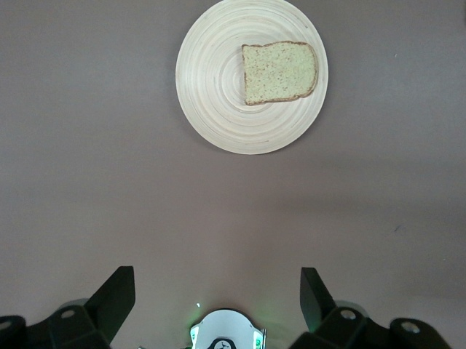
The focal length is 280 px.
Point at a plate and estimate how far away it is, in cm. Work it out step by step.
Pixel: (238, 127)
Edge pixels: (175, 77), (328, 77)
Size in pixels = 328 - 175 = 153 px
Real size: about 30.8 cm
Depth = focal length * real size / size in pixels = 280 * 30.8 / 153 = 56.4 cm
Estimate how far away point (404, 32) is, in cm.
55.4
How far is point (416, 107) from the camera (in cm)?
58.2
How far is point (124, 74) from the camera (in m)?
0.60
